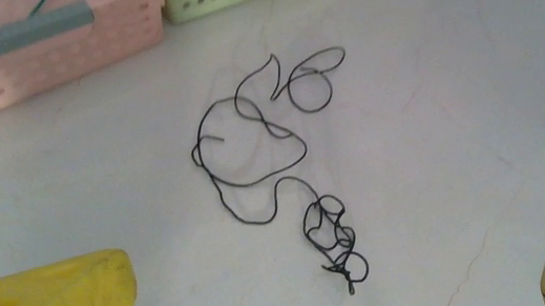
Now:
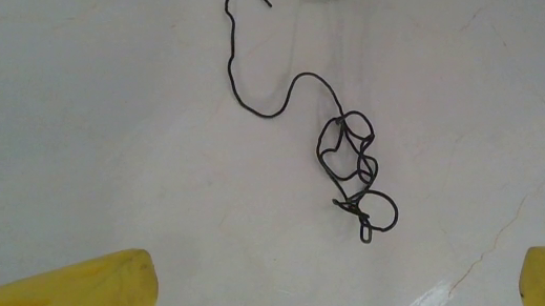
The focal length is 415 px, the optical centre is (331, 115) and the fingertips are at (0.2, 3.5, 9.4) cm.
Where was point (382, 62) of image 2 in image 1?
[343, 151]
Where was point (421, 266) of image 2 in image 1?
[406, 305]
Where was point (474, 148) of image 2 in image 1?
[433, 200]
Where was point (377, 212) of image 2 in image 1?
[355, 268]
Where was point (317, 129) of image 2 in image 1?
[302, 216]
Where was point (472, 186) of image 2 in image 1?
[437, 231]
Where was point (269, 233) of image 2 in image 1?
[278, 304]
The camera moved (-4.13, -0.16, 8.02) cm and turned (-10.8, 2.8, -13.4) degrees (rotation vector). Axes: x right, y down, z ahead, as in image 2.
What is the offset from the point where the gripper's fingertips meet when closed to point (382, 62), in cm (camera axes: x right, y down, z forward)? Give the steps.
In image 1: (343, 151)
Lens distortion: small
With the camera's turn undone = (343, 151) rotated by (10.8, -2.8, 13.4) degrees = (323, 73)
Shift in x = 323 - 382 = -59 px
Pixels from centre = 323 - 331 = -8 px
Depth = (focal length * move right - pixels from centre * move ahead) / shift = (415 * (-4.13) - (-8) * 8.02) / (-59) = (-1713.95 - (-64.16)) / (-59) = -1649.79 / (-59) = 28.0 cm
Right of the camera = (x - centre x) * depth / focal length = (382 - 331) * 28.0 / 415 = 3.4 cm
Down from the camera = (y - centre y) * depth / focal length = (62 - 115) * 28.0 / 415 = -3.6 cm
Offset = (right, down, depth) - fingertips = (3.4, -3.6, 28.0) - (0.2, 3.5, 9.4) = (3.2, -7.1, 18.6) cm
Between the fingers? no
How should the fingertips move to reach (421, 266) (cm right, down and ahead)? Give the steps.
In image 1: (406, 305)
Lens distortion: small
With the camera's turn undone = (406, 305) rotated by (10.8, -2.8, 13.4) degrees = (347, 226)
Shift in x = 347 - 421 = -74 px
Pixels from centre = 347 - 331 = 16 px
Depth = (focal length * move right - pixels from centre * move ahead) / shift = (415 * (-4.13) - 16 * 8.02) / (-74) = (-1713.95 - 128.32) / (-74) = -1842.27 / (-74) = 24.9 cm
Right of the camera = (x - centre x) * depth / focal length = (421 - 331) * 24.9 / 415 = 5.4 cm
Down from the camera = (y - centre y) * depth / focal length = (266 - 115) * 24.9 / 415 = 9.1 cm
Offset = (right, down, depth) - fingertips = (5.4, 9.1, 24.9) - (0.2, 3.5, 9.4) = (5.2, 5.6, 15.5) cm
Between the fingers? no
